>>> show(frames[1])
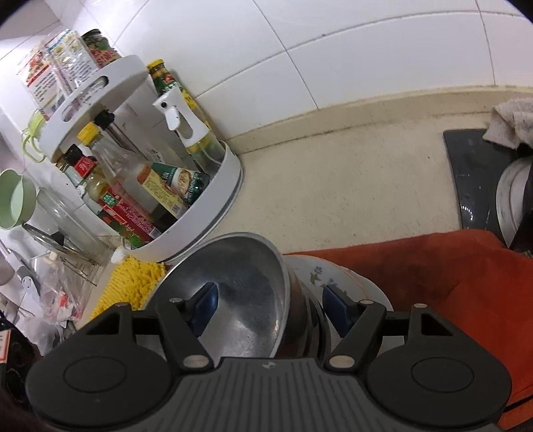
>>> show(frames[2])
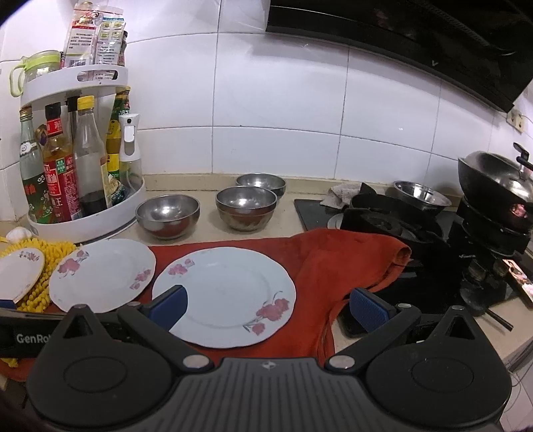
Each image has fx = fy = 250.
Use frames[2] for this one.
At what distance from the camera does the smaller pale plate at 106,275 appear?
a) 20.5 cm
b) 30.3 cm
b)
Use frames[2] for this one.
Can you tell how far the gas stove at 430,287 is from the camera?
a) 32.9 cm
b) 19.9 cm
a)
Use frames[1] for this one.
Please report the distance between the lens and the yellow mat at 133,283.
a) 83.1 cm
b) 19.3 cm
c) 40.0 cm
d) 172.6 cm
c)
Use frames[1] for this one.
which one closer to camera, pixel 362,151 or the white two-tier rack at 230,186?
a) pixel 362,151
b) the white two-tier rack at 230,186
a)
